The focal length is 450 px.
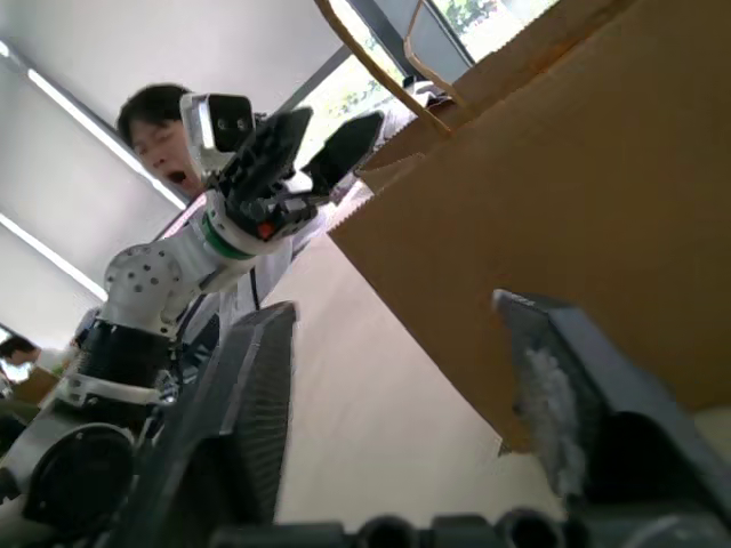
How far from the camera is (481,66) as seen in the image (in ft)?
0.790

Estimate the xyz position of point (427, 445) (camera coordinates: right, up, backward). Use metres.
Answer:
(0.039, -0.099, -0.261)

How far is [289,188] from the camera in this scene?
0.319 m

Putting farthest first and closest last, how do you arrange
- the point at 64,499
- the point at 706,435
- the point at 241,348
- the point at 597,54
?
the point at 64,499, the point at 706,435, the point at 597,54, the point at 241,348

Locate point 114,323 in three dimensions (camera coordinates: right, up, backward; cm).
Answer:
(-18.3, -3.6, -33.4)

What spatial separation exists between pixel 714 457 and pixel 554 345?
0.025 meters

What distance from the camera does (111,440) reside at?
0.299 m

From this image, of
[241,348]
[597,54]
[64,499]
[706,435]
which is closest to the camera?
[241,348]

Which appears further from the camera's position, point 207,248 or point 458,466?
point 207,248

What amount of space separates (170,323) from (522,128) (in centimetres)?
30.8

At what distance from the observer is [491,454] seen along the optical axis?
22.8 cm

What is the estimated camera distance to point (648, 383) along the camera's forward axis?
69mm

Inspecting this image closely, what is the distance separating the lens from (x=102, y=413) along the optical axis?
0.319 meters

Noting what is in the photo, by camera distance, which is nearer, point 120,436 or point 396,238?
point 396,238

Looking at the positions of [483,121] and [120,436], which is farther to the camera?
[120,436]

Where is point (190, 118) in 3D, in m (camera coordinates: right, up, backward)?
(-0.119, 0.110, -0.313)

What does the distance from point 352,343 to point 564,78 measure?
312 millimetres

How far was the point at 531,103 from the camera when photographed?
0.435 feet

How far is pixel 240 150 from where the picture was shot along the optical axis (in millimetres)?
295

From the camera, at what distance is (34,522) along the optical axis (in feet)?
0.939

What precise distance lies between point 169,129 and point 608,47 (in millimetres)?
904

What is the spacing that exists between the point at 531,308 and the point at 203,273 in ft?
0.996

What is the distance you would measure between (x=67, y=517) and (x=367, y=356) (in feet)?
0.757
